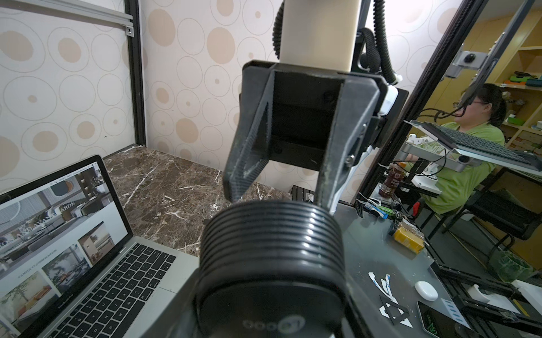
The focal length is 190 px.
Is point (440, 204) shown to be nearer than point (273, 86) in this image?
No

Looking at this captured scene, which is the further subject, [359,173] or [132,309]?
[359,173]

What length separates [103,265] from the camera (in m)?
0.395

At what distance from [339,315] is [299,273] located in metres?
0.027

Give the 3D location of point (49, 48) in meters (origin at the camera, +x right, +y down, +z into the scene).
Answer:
(-0.567, -0.293, 0.488)

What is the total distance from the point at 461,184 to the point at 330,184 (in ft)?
5.537

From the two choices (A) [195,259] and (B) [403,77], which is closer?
(A) [195,259]

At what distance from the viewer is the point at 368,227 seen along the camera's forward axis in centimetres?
73.6

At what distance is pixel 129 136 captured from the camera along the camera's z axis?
0.816 m

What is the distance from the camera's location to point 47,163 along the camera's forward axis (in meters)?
0.556

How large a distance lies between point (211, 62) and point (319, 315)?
800mm

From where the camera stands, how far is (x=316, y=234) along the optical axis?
0.064 meters

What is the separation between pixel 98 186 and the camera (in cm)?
37.5

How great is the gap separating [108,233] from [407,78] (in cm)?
93.3

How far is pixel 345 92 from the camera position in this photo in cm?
10.6

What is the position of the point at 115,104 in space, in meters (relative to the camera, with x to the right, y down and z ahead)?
(-0.577, -0.227, 0.713)

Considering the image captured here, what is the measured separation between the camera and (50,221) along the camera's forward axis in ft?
1.002
